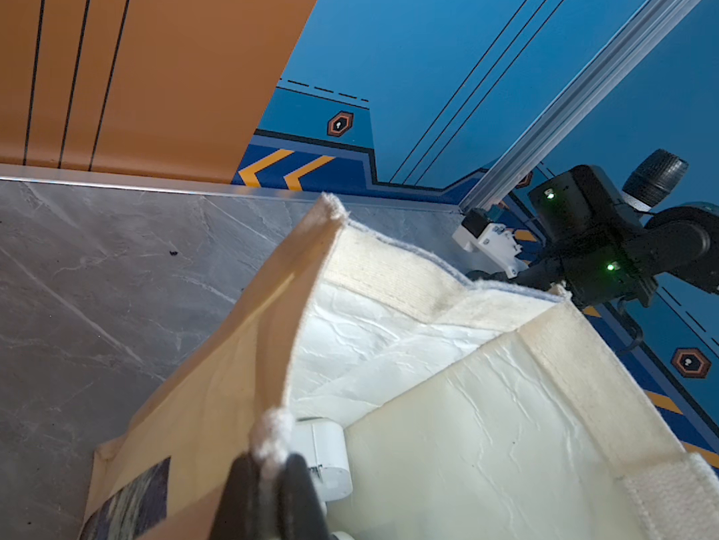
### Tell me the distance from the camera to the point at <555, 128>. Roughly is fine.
About 0.97 m.

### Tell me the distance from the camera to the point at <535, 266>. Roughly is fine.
About 0.55 m.

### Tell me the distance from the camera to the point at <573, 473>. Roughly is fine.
About 0.26 m.

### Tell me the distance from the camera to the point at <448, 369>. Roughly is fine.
About 0.29 m.

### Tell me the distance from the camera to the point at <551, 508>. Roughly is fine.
About 0.26 m.

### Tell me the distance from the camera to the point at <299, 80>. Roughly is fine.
About 0.60 m.

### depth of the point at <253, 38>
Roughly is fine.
About 0.48 m.

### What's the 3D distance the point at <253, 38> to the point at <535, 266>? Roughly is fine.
About 0.40 m.

